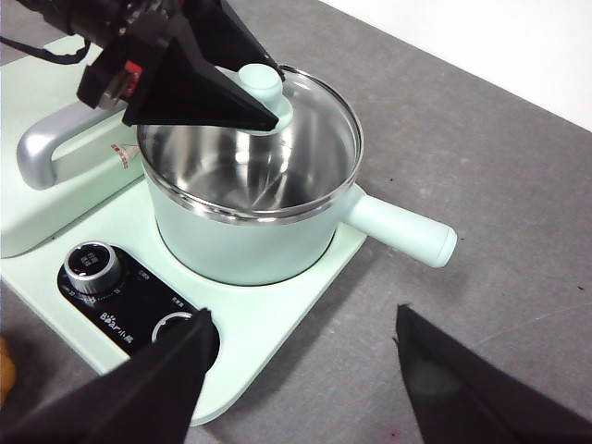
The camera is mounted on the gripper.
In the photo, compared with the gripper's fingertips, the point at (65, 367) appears lower.
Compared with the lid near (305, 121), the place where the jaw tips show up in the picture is lower.
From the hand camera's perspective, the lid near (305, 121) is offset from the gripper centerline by 27 millimeters up.
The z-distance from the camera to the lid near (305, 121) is 323 millimeters.
